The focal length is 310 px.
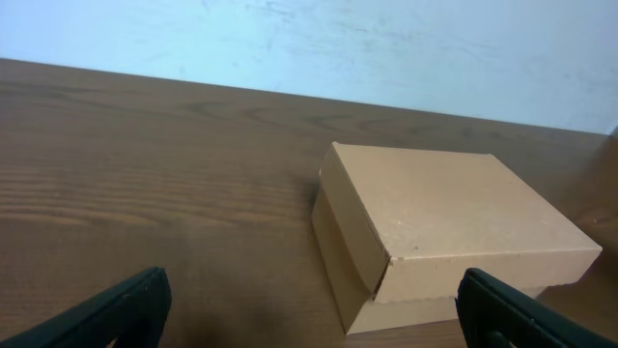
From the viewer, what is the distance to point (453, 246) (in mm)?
209

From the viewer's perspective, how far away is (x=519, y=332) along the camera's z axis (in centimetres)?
6.8

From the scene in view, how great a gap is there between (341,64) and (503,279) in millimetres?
487

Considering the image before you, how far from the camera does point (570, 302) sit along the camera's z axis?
335 millimetres

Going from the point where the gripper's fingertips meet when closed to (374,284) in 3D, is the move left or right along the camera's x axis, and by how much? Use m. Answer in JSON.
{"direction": "right", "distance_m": 0.042}

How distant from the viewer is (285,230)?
328 mm

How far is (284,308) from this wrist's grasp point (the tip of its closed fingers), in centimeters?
18.1

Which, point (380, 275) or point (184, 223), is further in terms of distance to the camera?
point (184, 223)

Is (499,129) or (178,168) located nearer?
(178,168)

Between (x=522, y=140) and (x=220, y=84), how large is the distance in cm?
66.3

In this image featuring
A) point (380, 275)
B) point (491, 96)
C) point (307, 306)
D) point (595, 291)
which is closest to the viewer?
point (380, 275)

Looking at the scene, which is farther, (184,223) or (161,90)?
(161,90)

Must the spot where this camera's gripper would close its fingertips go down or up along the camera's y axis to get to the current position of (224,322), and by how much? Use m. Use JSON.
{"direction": "down", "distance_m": 0.079}

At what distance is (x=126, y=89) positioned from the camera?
49.1 centimetres

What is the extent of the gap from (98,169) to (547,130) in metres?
0.960

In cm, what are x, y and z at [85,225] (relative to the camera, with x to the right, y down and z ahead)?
(-20.2, 4.6, 27.8)

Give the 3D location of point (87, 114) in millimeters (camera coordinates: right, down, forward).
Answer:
(-300, -80, 415)

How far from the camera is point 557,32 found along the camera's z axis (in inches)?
26.34

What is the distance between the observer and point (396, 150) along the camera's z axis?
30.3cm

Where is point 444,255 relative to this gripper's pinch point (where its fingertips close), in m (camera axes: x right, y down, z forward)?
(0.087, 0.019, 0.107)

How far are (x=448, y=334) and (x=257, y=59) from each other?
1.684 feet

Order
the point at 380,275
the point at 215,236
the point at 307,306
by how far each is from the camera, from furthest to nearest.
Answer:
the point at 215,236 > the point at 307,306 > the point at 380,275

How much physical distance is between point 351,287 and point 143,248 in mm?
183

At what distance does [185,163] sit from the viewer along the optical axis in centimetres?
37.8

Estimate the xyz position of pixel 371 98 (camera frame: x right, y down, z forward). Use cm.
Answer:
(12.8, -16.3, 67.0)

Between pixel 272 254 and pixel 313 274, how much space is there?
43 millimetres

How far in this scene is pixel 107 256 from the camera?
0.853 feet
